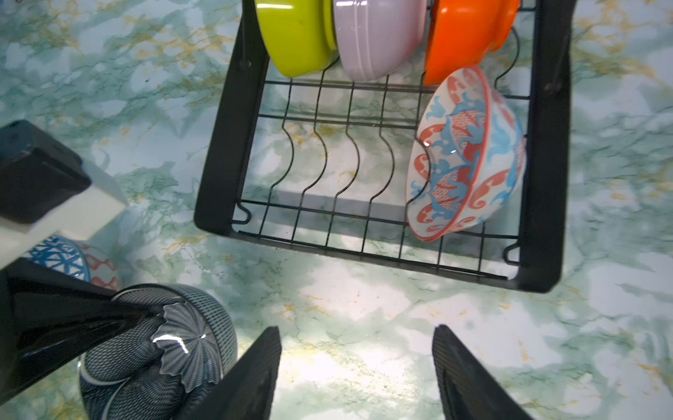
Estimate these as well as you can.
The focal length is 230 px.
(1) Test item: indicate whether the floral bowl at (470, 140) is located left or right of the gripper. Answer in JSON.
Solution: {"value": "right"}
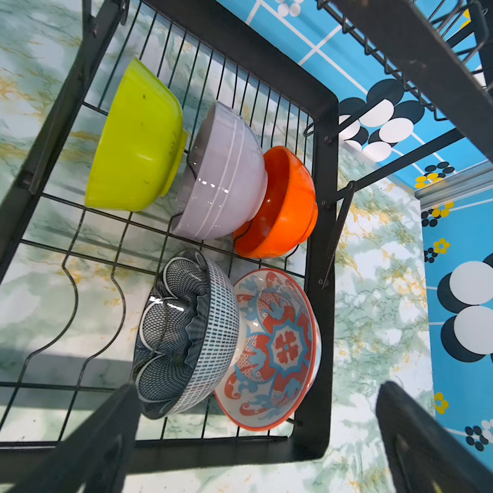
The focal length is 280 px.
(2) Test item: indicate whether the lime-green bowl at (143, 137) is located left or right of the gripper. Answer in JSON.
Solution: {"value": "left"}
